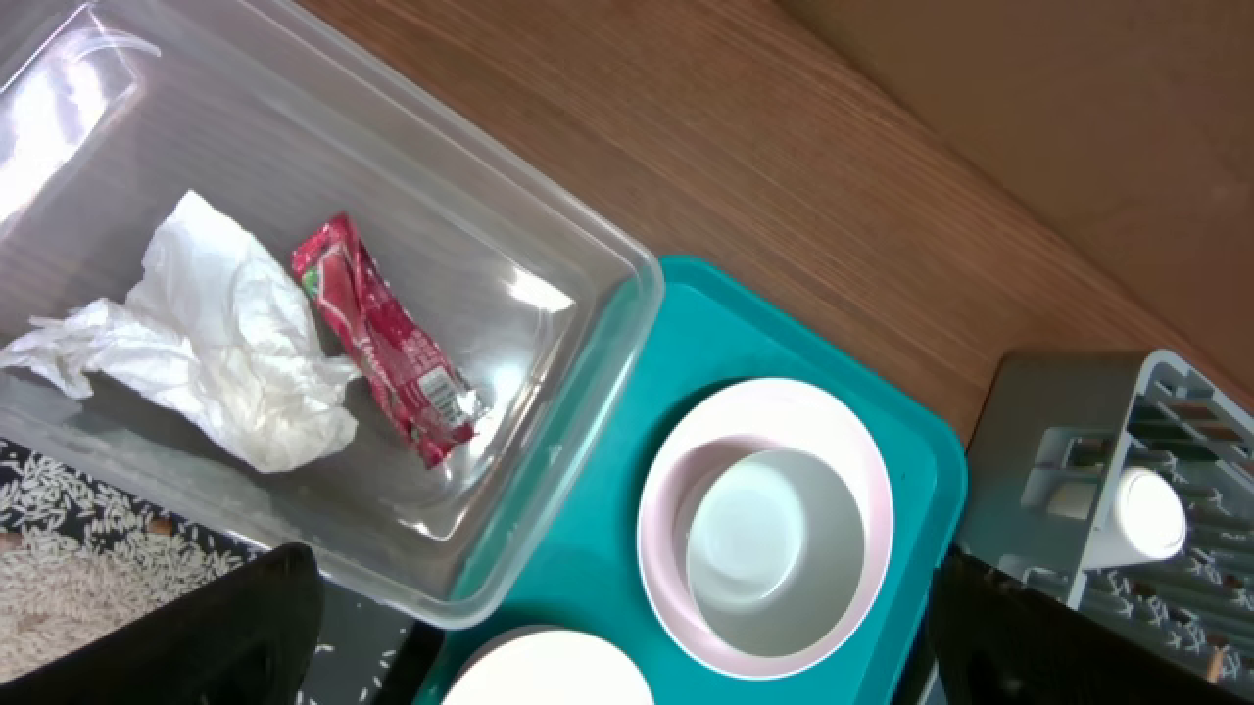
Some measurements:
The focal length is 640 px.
Compared with the white napkin at x=206, y=341, is the pink-white plate at x=769, y=414 closer to the camera or farther from it? Answer in JSON. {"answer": "farther"}
In the robot's view, is the small white cup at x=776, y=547 wider than 26 centimeters? Answer in JSON. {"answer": false}
If the small white cup stays put, does the white napkin at x=206, y=341 need a nudge closer to the camera or farther from the camera to meet it? Answer in JSON. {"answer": "farther"}
